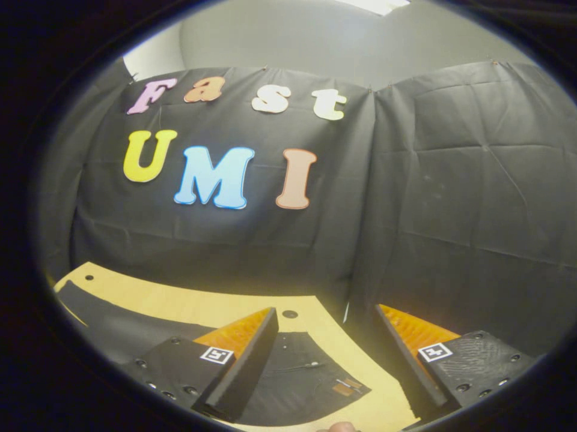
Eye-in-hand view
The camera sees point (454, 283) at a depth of 404 mm.
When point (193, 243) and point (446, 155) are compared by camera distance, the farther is point (193, 243).
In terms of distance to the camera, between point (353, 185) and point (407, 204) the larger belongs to point (353, 185).
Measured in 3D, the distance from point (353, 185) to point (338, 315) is 754 mm.
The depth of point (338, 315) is 846 mm.
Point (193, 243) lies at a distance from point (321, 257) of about 548 mm.
